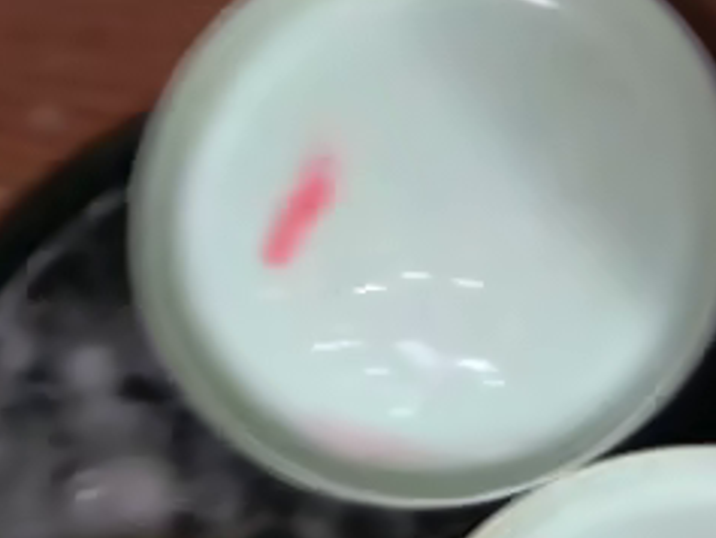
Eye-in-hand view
Need depth of the spot at pixel (354, 116) from the camera.
Options: 59.8 cm | 34.8 cm | 103.0 cm
34.8 cm
What's the depth of the spot at pixel (388, 403) in this frame?
Options: 53.4 cm | 33.4 cm
33.4 cm
What's the range from the camera to the spot at pixel (113, 515)?
Options: 34.2 cm | 15.5 cm | 23.0 cm
34.2 cm
I'm wondering how far the spot at pixel (43, 128) is from the spot at pixel (354, 116).
Options: 7.0 cm | 13.4 cm
13.4 cm
I need to know: is the spot at pixel (43, 128) over 20 cm from the camera?
Options: Yes | No
Yes
